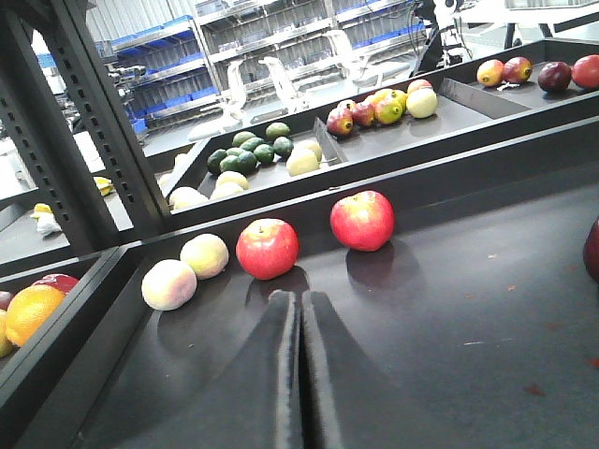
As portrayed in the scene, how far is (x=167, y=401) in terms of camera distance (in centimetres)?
54.6

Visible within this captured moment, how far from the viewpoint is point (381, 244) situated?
2.325ft

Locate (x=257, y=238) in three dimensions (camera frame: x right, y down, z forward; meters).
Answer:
(-0.059, 0.041, 0.703)

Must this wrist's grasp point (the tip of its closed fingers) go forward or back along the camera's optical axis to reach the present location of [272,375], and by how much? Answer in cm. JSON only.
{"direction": "back", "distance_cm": 4.3}

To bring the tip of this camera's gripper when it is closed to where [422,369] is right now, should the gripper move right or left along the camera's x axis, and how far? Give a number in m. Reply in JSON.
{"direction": "right", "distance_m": 0.127}

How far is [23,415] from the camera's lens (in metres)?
0.531

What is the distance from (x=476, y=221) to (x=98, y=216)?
27.34 inches

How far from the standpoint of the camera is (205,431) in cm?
6.0

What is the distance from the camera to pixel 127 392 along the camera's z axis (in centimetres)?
58.3

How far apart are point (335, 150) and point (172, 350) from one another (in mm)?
645

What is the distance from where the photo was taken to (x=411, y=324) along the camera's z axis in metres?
0.537

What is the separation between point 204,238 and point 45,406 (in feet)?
1.110

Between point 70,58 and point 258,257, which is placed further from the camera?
point 70,58

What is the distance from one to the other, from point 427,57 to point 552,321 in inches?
84.42

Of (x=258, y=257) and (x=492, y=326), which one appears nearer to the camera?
(x=492, y=326)

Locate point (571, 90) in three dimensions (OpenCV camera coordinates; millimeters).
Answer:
(672, -299, 1137)

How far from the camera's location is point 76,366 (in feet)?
2.034

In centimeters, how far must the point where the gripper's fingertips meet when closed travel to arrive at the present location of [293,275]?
61.1

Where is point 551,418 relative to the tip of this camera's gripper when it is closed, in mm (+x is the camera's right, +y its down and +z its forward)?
(207, 138, 258)

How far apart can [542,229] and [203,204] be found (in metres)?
0.609

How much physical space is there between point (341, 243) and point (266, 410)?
0.721 m

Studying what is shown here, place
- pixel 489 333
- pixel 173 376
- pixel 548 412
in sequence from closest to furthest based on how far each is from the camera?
pixel 548 412 → pixel 489 333 → pixel 173 376

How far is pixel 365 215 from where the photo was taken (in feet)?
2.246

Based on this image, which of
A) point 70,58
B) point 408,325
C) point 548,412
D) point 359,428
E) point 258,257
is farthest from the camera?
point 70,58

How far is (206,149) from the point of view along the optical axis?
1.512 metres

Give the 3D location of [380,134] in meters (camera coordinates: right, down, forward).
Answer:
(0.233, -0.217, 1.284)

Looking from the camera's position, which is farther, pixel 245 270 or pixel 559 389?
pixel 245 270
